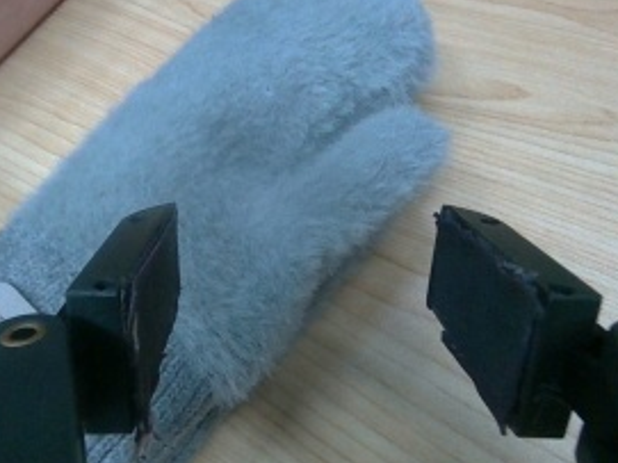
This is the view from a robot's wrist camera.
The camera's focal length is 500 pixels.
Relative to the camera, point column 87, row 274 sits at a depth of 3 in.
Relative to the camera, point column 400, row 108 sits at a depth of 7 in.
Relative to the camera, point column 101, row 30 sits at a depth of 11 in.
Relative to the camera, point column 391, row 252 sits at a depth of 8 in.
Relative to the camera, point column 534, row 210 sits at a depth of 8 in.
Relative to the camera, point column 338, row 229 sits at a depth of 6 in.
